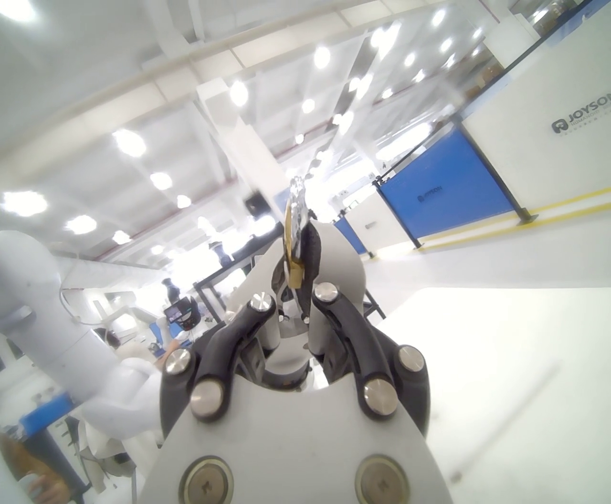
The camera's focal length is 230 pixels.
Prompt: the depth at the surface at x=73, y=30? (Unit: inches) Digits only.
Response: 61.0

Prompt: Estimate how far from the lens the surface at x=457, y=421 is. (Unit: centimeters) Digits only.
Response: 28.2

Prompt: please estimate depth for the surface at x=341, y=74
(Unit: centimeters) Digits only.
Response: 352.6

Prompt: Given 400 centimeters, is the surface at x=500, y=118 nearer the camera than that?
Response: yes

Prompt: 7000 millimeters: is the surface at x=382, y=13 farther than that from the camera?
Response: no

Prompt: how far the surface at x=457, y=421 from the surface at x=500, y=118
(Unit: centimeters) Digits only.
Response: 225.3

